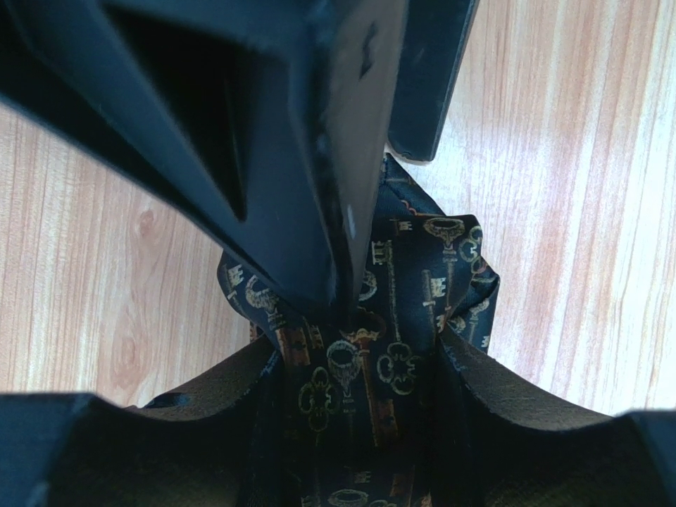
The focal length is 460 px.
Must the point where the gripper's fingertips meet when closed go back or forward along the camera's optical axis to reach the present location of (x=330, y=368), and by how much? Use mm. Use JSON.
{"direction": "back", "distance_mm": 45}

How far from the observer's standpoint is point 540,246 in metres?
0.15

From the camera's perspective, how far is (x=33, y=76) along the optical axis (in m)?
0.06

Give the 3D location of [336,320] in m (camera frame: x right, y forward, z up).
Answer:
(0.000, 0.099, -0.014)

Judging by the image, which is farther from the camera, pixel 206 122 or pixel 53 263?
pixel 53 263

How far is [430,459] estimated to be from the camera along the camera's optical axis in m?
0.11

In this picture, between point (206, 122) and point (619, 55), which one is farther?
point (619, 55)

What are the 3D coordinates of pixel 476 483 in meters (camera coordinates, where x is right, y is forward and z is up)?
(0.021, 0.067, -0.035)

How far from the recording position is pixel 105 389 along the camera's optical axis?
166 millimetres

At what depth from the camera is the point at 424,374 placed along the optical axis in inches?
4.20

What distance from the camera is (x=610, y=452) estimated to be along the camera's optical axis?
0.120 ft

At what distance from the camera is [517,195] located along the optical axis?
14.9 cm

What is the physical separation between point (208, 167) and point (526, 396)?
0.06 m

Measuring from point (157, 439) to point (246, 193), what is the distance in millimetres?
41

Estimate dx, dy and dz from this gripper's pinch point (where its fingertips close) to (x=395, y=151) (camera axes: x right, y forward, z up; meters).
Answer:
(0.011, 0.001, 0.054)

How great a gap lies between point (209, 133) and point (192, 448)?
0.04 metres

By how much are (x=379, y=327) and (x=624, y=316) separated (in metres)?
0.10

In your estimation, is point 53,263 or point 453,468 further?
point 53,263

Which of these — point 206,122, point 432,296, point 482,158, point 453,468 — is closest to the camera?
point 206,122

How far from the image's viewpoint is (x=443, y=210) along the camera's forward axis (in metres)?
0.15

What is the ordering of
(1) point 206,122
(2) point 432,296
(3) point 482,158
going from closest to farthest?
1. (1) point 206,122
2. (2) point 432,296
3. (3) point 482,158

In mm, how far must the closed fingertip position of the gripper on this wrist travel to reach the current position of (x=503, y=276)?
49

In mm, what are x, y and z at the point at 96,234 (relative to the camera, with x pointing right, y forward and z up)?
(-82, 161, 7)

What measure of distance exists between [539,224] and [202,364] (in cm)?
12.5

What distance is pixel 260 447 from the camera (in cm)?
7.9

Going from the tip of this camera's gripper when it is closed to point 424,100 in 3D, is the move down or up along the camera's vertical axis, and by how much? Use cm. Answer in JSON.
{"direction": "up", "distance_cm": 6.5}

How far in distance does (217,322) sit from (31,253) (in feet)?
0.23
